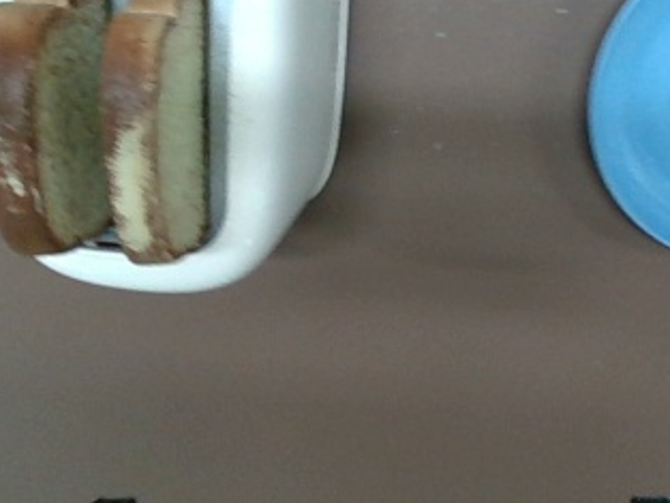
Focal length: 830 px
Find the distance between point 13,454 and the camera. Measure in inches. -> The estimated depth of point 13,454 from the camera is 25.4 inches.
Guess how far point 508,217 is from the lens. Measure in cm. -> From the lens, point 508,217 is about 52.0 centimeters away.
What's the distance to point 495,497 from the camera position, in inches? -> Point 495,497 has a depth from the camera of 23.4 inches.
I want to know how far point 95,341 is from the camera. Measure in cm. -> Point 95,341 has a depth from the camera of 60.0 centimeters.
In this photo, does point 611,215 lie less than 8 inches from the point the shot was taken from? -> No
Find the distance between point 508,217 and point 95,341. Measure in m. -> Going straight from point 508,217 to point 95,341 covers 0.297 meters.
